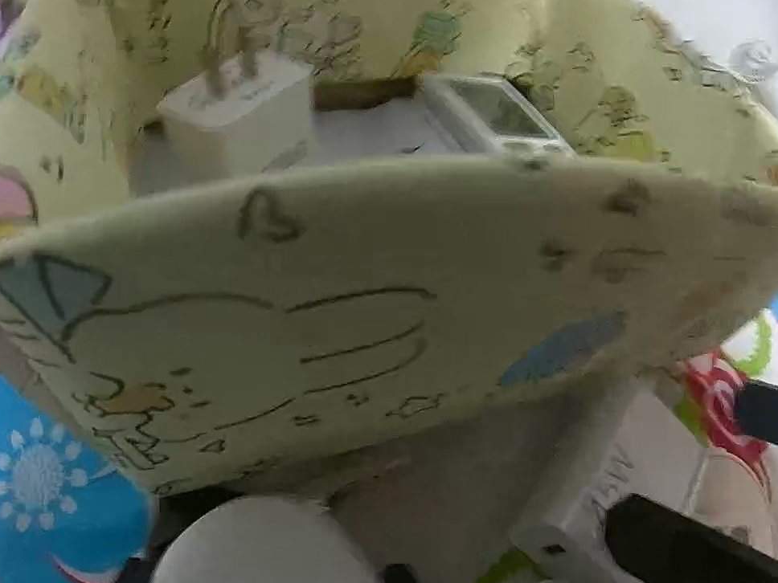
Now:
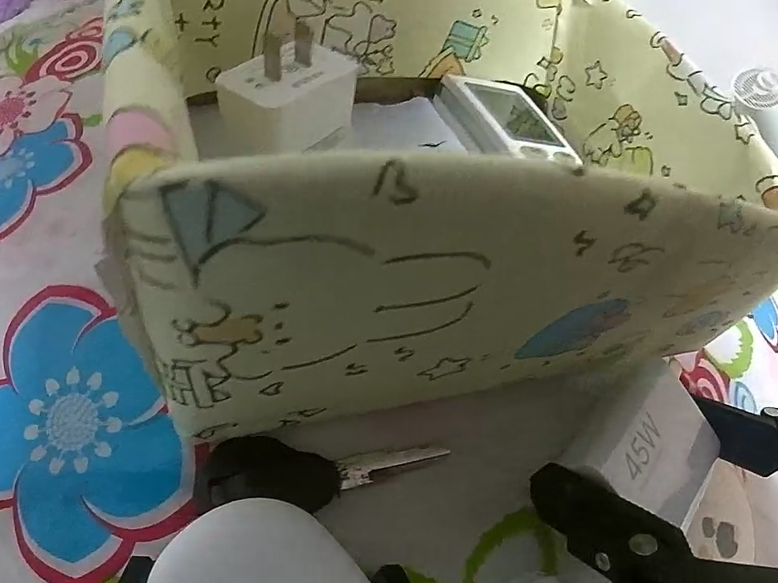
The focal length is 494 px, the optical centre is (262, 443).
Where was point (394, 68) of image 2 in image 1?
[362, 71]
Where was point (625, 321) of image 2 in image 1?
[624, 335]
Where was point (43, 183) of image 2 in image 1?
hidden
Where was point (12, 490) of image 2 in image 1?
out of view
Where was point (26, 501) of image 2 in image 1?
out of view
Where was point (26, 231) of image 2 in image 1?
out of view
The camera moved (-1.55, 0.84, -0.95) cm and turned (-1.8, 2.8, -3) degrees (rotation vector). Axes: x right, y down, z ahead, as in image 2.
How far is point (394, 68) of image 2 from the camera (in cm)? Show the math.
Same point in image 1: (362, 71)
Lens distortion: too large to triangulate
Depth: about 15.7 cm
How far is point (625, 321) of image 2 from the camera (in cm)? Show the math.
Same point in image 1: (624, 335)
Lens distortion: too large to triangulate
Depth: about 9.6 cm
